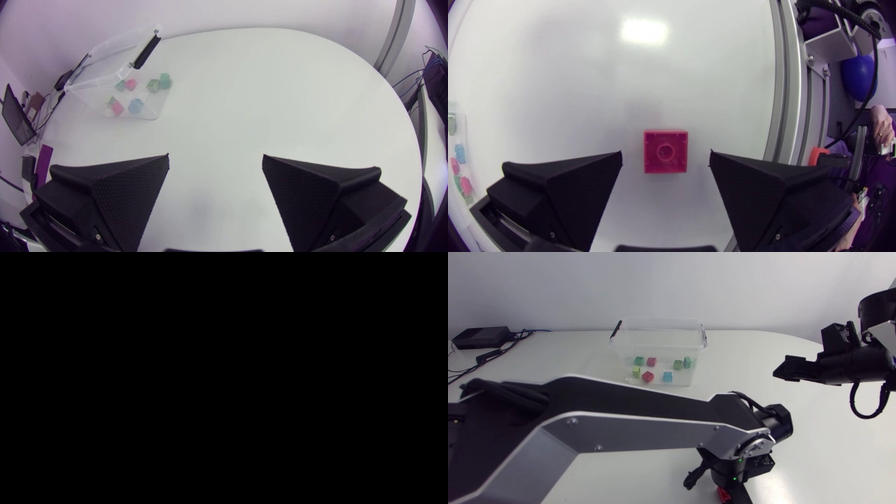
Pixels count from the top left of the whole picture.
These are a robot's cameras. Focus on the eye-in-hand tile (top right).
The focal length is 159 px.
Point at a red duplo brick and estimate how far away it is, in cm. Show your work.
Pixel: (665, 151)
Edge pixels: (643, 151), (686, 151)
Size in pixels = 686 - 643 = 43 px
Physical size ≈ 3.2 cm
Depth = focal length * physical size / size in pixels = 159 * 3.2 / 43 = 11.8 cm
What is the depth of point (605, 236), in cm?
12.9
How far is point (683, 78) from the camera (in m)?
0.136
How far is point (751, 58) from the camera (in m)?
0.143
